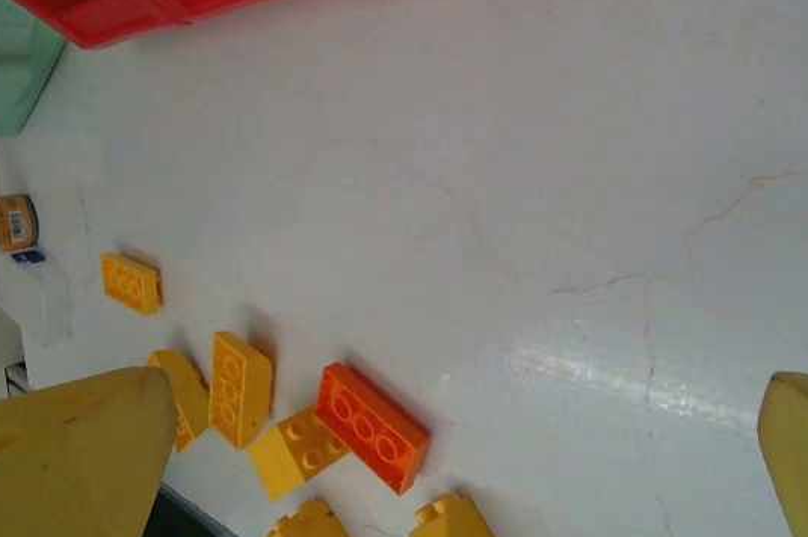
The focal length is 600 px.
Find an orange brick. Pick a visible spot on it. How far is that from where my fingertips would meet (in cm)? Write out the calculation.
Where the fingertips would meet: pixel (467, 399), depth ≈ 9.4 cm
Orange brick: pixel (357, 412), depth ≈ 29.1 cm
Ahead = object depth - fingertip depth = 29.1 - 9.4 = 19.7 cm
Right of the fingertips ≈ -5.2 cm
Down from the fingertips ≈ 7.7 cm
Total distance = sqrt(ahead^2 + right^2 + down^2) = sqrt(19.7^2 + (-5.2)^2 + 7.7^2) = 21.8 cm
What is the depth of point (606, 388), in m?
0.218
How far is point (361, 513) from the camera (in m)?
0.315
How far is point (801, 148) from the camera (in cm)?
17.0
